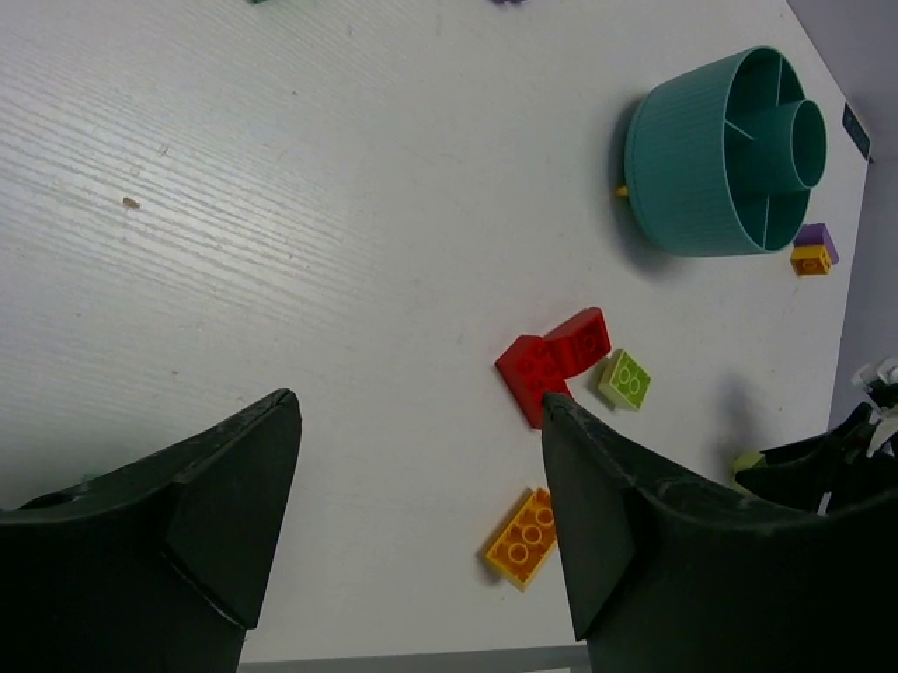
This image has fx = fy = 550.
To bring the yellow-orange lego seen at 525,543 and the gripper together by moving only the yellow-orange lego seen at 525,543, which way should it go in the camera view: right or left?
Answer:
Left
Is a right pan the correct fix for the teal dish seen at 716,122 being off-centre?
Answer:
Yes
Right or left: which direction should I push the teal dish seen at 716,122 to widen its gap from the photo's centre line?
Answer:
Right
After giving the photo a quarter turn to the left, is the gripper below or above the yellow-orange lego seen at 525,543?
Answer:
Below
